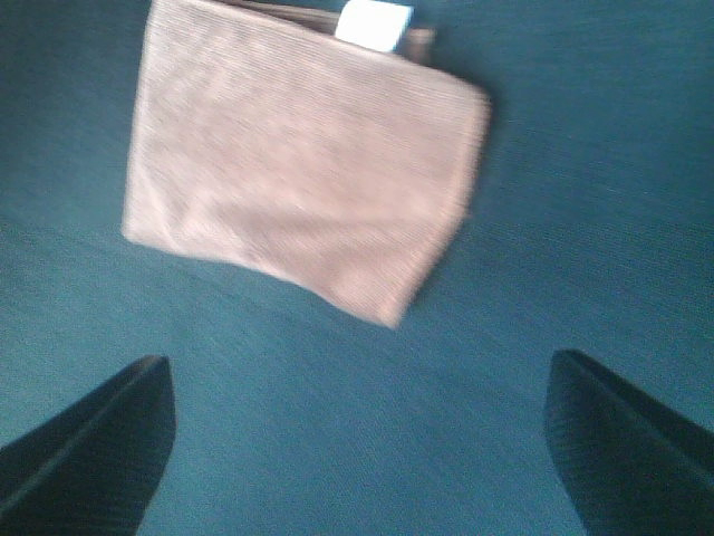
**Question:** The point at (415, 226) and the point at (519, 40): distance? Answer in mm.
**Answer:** 97

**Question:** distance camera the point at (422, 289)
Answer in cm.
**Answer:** 28.4

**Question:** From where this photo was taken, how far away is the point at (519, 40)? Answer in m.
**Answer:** 0.254

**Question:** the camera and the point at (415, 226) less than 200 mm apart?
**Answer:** no

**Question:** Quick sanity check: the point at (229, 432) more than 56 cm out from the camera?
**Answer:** no

